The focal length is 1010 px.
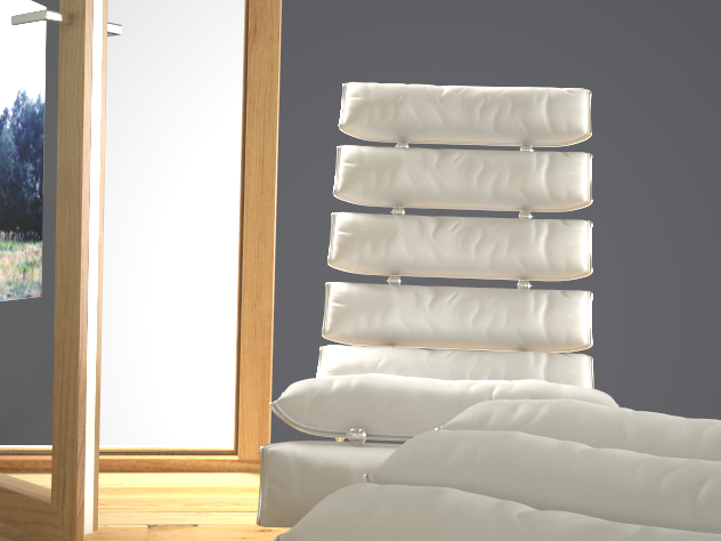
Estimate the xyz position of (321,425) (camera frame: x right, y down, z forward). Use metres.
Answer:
(-0.06, 0.24, 1.60)

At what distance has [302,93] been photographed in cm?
262

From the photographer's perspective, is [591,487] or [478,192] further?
[478,192]

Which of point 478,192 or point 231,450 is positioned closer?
point 478,192

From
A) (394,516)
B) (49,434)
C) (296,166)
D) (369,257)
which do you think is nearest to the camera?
(394,516)

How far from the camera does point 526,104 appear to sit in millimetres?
2219

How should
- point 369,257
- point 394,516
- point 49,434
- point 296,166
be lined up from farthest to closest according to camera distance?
point 296,166, point 369,257, point 49,434, point 394,516

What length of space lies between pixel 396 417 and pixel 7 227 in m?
0.98

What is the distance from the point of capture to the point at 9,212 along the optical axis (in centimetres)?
210

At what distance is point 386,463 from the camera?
108 cm

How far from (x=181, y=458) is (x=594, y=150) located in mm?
1348

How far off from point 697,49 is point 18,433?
1934 millimetres

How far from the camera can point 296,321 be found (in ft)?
8.67

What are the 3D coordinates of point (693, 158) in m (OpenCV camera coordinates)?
(0.90, -0.31, 2.69)

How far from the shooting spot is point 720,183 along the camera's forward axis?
2696mm

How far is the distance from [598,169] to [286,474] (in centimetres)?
149

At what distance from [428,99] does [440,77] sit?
0.41 m

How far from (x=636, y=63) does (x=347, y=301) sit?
1.12m

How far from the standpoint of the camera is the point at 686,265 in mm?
2700

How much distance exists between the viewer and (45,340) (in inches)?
79.6

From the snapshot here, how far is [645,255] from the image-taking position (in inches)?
106

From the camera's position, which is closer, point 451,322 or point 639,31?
point 451,322

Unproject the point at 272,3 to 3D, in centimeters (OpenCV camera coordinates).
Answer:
(-22, -67, 258)
